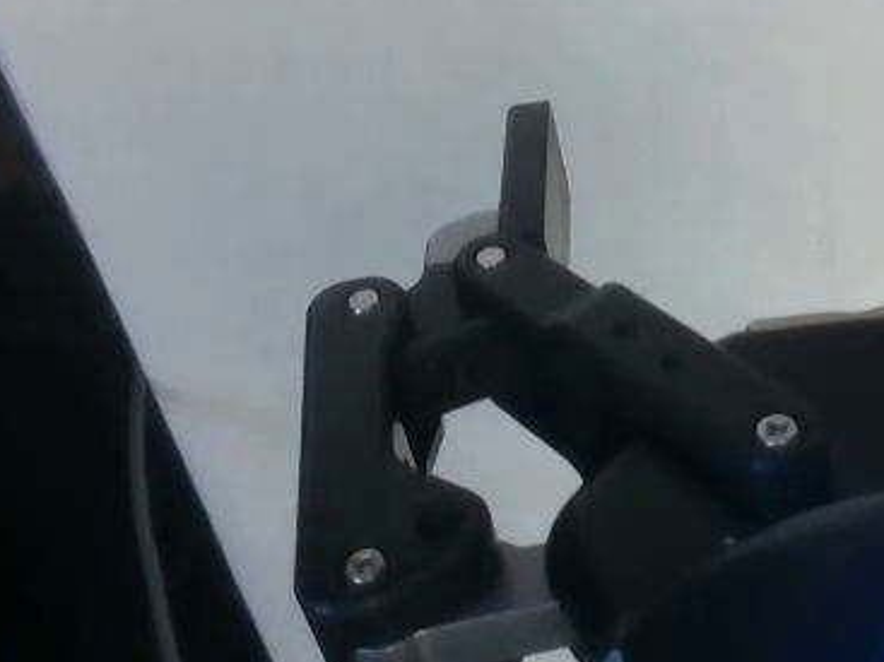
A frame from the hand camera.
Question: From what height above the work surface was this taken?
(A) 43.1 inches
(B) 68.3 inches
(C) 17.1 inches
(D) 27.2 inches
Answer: (C) 17.1 inches

